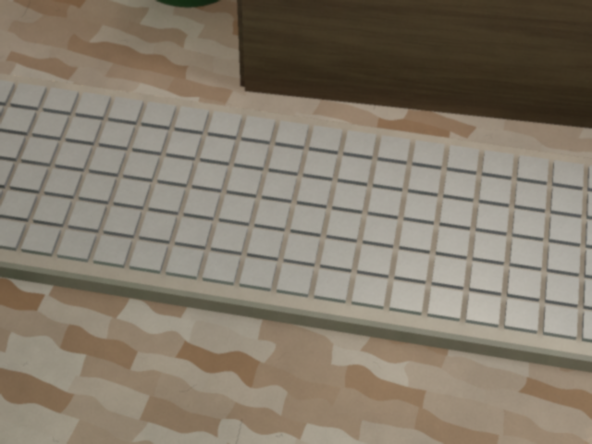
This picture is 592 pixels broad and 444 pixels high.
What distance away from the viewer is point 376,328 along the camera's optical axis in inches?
22.44

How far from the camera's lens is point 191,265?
0.583 metres

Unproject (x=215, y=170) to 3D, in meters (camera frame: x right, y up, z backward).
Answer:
(-0.043, 0.028, -0.620)

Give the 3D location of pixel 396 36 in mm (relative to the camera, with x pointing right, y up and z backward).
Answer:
(55, 101, -627)

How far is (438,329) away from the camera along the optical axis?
56.6cm

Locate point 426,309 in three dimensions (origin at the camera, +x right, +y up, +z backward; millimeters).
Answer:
(65, -43, -573)

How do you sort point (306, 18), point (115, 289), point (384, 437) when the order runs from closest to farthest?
point (384, 437) → point (115, 289) → point (306, 18)

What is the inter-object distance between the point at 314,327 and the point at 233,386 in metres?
0.052

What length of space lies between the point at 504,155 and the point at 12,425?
0.294m

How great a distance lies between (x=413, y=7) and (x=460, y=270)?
142 millimetres

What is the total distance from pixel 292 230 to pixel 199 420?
0.112m

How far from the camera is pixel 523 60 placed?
2.061 ft

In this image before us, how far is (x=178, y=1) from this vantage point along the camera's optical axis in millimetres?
691

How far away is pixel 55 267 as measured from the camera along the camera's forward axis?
0.585 metres

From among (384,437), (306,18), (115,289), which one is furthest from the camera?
(306,18)

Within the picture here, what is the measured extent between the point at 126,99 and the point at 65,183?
2.63 inches

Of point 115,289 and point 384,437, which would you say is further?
point 115,289

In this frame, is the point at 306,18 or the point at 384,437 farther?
the point at 306,18

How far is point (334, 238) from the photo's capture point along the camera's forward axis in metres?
0.597

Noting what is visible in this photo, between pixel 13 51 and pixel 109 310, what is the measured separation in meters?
0.199

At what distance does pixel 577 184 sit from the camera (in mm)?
618

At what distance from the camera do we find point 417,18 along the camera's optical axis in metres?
0.614
